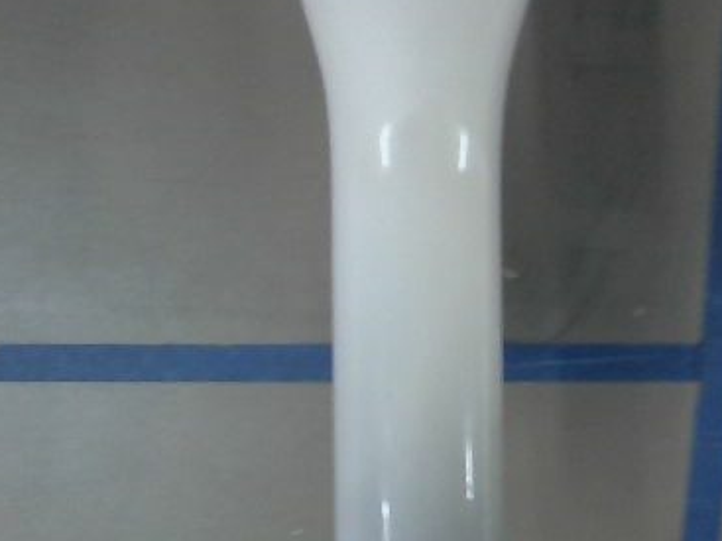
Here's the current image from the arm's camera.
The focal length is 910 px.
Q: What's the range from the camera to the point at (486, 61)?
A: About 12.6 cm from the camera.
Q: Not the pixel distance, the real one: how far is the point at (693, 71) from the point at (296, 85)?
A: Close to 8.5 cm.
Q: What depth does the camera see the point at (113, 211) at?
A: Maybe 20.9 cm.
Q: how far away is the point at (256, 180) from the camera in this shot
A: Maybe 20.6 cm.
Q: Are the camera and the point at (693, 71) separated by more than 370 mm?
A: No.
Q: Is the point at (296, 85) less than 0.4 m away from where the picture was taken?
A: Yes.
